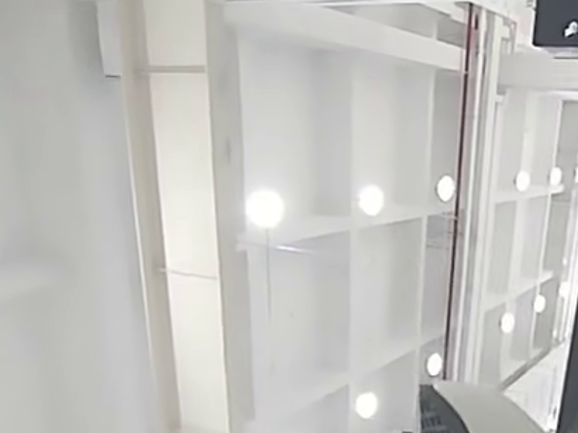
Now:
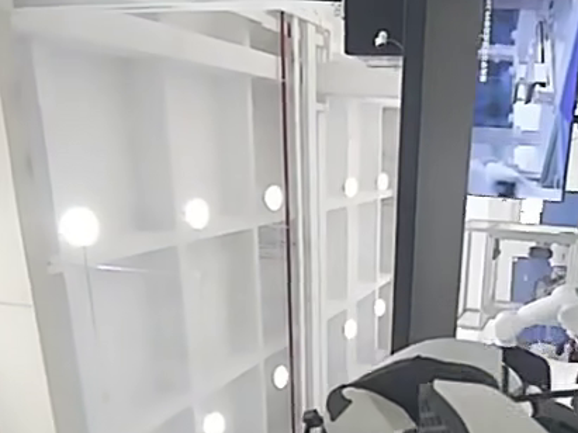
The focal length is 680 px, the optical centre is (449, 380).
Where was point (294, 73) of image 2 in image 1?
[477, 65]
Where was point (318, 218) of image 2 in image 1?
[487, 210]
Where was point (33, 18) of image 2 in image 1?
[241, 11]
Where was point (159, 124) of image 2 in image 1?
[347, 111]
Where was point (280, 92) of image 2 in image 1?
[462, 83]
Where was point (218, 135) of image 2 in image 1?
[399, 123]
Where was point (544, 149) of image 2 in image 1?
out of view
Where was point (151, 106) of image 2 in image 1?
[341, 93]
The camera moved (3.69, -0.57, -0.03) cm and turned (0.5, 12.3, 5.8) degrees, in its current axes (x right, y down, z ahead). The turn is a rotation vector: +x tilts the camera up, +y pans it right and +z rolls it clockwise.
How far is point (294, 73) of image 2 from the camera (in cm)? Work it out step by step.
Match in image 1: (477, 65)
Lens distortion: too large to triangulate
Depth ≈ 428.0 cm
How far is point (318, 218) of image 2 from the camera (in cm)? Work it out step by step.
Match in image 1: (487, 210)
Lens distortion: small
Corrected for the turn = (487, 210) rotated by (-0.5, -12.3, -5.8) degrees = (323, 218)
Parallax in x = 323 - 318 = 5 px, too small to triangulate
Depth ≈ 453.4 cm
